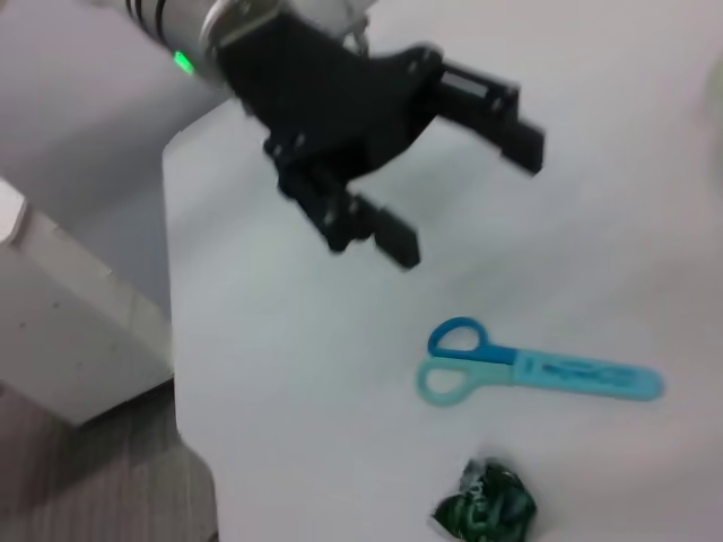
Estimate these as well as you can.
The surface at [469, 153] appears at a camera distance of 18.7in.
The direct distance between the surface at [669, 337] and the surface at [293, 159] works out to 7.5in.
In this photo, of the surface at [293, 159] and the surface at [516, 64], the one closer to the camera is the surface at [293, 159].
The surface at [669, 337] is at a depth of 12.5in.
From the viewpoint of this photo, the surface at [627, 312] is 13.2in away.
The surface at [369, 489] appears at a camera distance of 13.4in.
